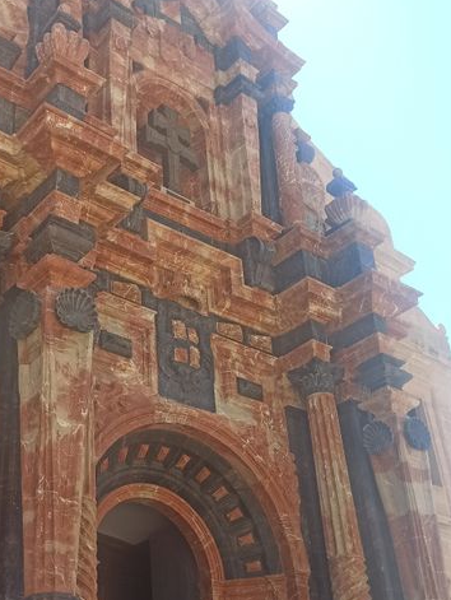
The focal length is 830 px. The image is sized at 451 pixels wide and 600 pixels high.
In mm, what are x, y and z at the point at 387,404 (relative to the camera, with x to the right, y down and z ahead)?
(2296, 1489, 12036)

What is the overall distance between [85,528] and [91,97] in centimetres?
732

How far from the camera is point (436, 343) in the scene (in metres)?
17.5

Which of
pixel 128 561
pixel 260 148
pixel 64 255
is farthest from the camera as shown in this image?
pixel 260 148

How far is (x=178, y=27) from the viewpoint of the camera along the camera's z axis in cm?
1538

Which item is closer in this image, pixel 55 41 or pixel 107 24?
pixel 55 41

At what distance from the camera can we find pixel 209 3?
1602cm

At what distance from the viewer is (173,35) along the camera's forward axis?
1515 centimetres

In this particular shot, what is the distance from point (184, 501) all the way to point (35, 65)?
638 cm

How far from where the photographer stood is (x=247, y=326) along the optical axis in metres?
12.5

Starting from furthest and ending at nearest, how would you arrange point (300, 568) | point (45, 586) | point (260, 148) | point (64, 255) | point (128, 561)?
1. point (260, 148)
2. point (128, 561)
3. point (300, 568)
4. point (64, 255)
5. point (45, 586)

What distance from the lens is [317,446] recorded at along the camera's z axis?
11.7 m

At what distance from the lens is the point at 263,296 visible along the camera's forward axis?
41.6ft

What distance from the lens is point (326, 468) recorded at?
11487 mm

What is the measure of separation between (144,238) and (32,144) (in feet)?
8.41

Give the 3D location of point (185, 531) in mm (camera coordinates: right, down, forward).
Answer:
(-540, 3137, 11173)

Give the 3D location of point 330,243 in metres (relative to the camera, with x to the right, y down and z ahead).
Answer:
(1.65, -0.88, 13.43)

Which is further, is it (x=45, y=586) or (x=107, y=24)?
(x=107, y=24)

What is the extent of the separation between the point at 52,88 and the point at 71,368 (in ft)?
11.2

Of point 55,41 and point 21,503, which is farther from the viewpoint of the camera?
point 55,41

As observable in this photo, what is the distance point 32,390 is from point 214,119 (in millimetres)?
7936

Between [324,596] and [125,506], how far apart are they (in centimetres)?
309

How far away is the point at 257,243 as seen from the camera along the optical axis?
13.1m
